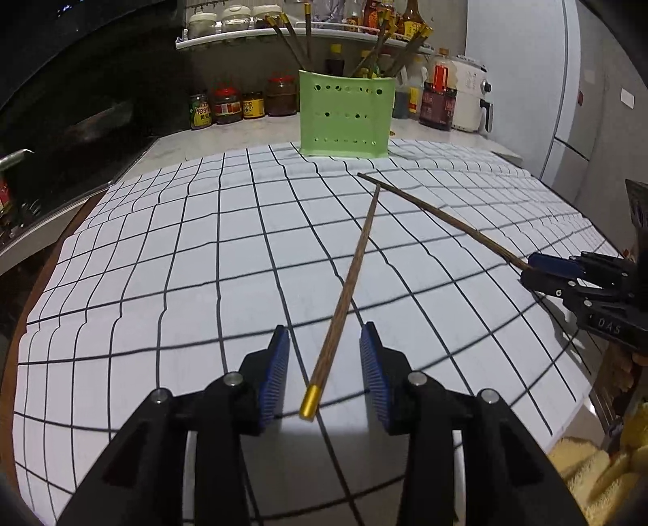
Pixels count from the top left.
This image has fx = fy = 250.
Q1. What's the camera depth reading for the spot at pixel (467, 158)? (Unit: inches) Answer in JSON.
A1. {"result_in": 16.4}

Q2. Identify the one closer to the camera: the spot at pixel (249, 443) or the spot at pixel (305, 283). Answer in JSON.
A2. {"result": "spot at pixel (249, 443)"}

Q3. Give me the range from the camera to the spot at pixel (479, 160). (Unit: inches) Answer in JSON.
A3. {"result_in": 16.8}

